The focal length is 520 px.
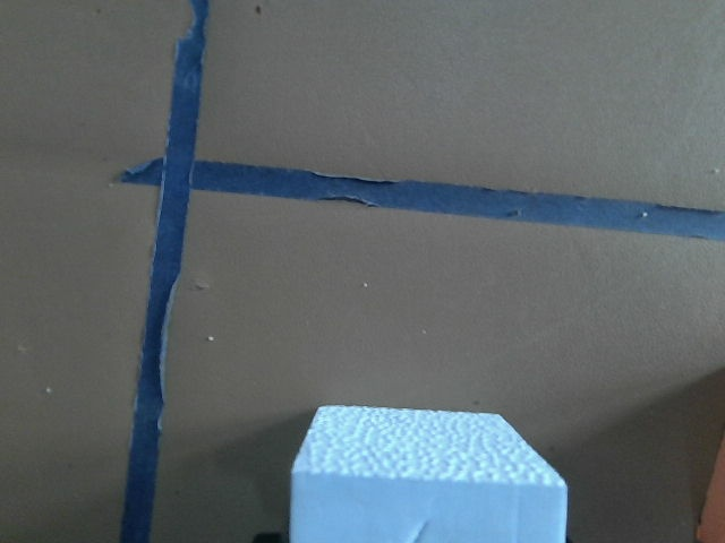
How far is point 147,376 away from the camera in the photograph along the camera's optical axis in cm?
17.4

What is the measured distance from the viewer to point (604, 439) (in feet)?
0.56

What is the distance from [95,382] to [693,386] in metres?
0.20

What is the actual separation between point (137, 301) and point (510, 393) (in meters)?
0.13

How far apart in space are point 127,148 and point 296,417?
0.11 m

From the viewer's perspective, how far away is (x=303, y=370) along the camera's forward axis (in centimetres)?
17.3

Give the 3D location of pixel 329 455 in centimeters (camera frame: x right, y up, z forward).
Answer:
(-0.8, -4.4, 12.4)

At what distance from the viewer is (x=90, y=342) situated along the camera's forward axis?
174mm

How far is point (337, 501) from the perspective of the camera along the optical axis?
113 mm

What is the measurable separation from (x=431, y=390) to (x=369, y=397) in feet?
0.07

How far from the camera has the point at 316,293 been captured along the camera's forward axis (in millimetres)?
173

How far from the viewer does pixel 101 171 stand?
6.90 inches

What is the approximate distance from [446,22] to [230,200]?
0.306 feet

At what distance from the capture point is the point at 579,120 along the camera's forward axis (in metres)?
0.17

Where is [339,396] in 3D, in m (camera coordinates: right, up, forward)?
(-0.008, -0.042, 0.172)

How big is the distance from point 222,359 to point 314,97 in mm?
92

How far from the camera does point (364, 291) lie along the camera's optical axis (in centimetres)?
17.3

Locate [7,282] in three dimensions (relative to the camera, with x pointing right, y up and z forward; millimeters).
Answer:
(-120, -4, 175)
